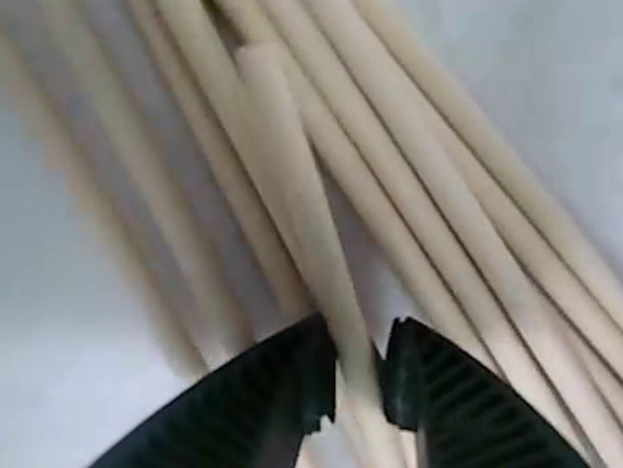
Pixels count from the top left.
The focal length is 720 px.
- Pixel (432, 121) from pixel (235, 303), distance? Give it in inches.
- approx 2.0 in
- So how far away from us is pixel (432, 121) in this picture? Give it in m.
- Its depth is about 0.133 m.
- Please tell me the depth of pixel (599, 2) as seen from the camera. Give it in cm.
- The camera is 13.0 cm from pixel (599, 2).
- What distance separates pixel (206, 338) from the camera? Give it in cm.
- I'd estimate 14.0 cm.
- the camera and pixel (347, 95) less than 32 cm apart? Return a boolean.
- true
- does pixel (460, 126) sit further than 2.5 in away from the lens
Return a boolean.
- true
